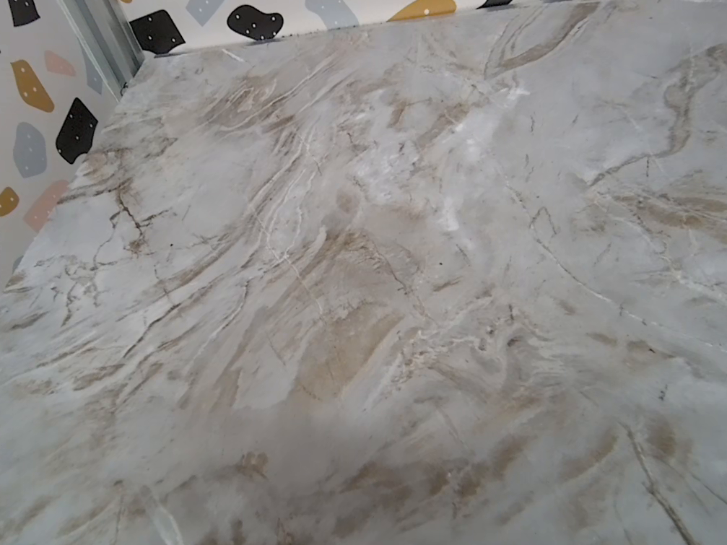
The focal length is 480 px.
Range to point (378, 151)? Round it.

around 29 centimeters

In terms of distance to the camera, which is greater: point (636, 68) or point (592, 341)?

point (636, 68)

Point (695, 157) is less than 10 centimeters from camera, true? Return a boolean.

false

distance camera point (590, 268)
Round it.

around 22 centimeters

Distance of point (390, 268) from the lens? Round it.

around 24 centimeters

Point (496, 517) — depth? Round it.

around 17 centimeters

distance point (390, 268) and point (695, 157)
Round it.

around 15 centimeters

